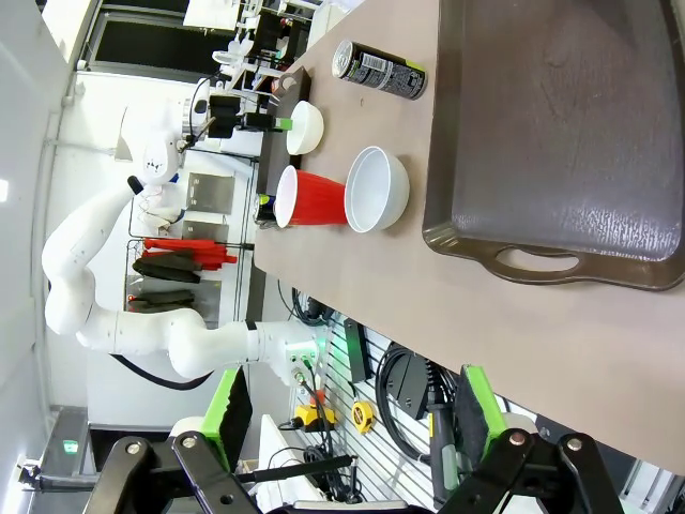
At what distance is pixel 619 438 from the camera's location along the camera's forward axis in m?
0.223

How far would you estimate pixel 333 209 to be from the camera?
1.934ft

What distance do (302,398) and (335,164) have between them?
649 mm

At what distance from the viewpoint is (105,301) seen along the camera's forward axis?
3.739 meters

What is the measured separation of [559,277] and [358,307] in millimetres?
358

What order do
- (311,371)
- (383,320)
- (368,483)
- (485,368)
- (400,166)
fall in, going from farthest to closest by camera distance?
(311,371), (368,483), (383,320), (400,166), (485,368)

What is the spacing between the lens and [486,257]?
34.1 cm

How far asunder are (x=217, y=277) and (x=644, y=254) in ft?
14.342

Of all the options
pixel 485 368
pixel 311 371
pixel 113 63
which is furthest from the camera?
pixel 113 63

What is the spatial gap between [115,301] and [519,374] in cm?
443.6

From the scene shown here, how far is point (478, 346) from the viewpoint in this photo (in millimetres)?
368

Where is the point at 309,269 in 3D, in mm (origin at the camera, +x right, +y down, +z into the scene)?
(-75, 8, 764)

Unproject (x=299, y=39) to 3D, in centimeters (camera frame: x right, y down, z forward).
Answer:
(-41.0, -190.7, 288.1)

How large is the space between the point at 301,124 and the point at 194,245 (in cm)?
356.6

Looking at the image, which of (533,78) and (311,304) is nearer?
(533,78)

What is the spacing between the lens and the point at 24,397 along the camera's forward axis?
8.882ft

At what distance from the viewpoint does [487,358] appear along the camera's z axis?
14.03 inches

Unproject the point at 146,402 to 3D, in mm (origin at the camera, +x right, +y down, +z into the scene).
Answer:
(-2339, 1583, 3904)

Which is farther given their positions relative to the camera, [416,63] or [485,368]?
[416,63]

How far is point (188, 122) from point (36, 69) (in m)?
3.345

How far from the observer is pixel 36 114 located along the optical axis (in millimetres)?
2617

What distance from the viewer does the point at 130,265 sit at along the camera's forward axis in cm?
381.0

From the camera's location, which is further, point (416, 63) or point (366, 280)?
point (366, 280)
